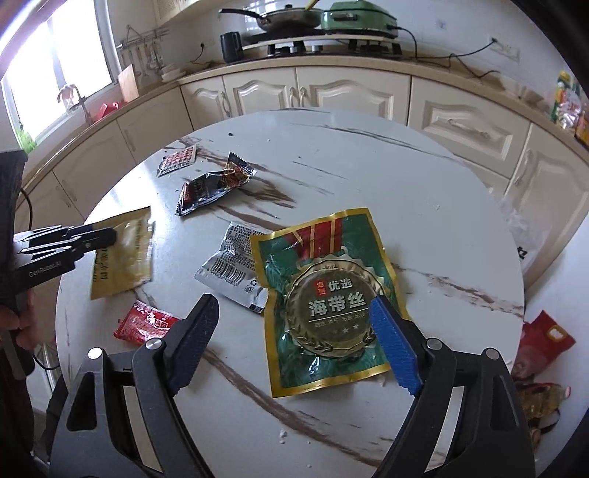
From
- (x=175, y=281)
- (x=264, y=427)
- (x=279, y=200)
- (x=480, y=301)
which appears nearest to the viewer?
(x=264, y=427)

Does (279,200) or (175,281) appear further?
(279,200)

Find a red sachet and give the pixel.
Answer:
[147, 324]

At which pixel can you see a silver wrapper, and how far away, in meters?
(231, 268), 0.158 meters

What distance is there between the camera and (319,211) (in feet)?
0.65

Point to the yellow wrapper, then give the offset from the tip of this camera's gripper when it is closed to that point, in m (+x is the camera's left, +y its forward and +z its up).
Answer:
[124,253], offset (0.166, 0.053, 0.020)

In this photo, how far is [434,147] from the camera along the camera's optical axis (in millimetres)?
262

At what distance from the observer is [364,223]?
0.16 meters

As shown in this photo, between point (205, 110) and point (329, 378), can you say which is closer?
point (329, 378)

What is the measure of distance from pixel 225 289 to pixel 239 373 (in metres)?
0.06

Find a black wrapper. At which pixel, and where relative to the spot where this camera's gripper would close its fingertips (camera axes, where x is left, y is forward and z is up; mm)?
(213, 187), offset (84, 101, 89)

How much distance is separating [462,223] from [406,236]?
66 mm

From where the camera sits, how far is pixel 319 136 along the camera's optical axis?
0.984 feet

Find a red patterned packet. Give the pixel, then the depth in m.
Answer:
(176, 159), 0.313 m

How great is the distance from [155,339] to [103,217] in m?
0.30

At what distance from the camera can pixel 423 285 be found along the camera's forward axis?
138 millimetres

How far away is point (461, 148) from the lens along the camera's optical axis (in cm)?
52.7

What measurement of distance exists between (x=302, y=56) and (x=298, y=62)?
26 millimetres

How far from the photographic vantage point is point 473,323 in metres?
0.11

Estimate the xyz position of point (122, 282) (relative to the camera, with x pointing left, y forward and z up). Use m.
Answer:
(0.156, 0.166, -0.042)

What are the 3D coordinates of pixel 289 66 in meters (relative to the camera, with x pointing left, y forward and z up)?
(0.007, 0.655, 0.617)

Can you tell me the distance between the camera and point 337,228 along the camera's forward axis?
6.31 inches
